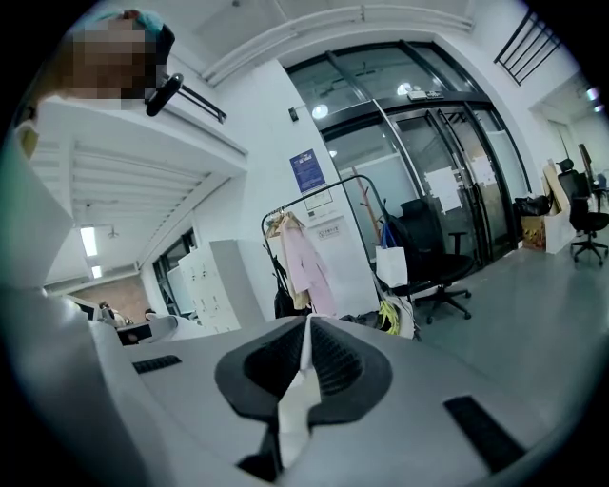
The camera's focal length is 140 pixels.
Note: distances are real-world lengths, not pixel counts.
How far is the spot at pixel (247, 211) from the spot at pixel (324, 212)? About 3 ft.
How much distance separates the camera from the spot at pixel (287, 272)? About 3 ft.
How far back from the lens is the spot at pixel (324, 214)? About 5 ft.
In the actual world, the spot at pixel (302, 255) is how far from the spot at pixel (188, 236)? About 10 ft.
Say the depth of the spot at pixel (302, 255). About 4 ft.
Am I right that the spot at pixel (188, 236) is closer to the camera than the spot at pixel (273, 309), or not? No.
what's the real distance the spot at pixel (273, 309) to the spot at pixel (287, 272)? About 4 ft.
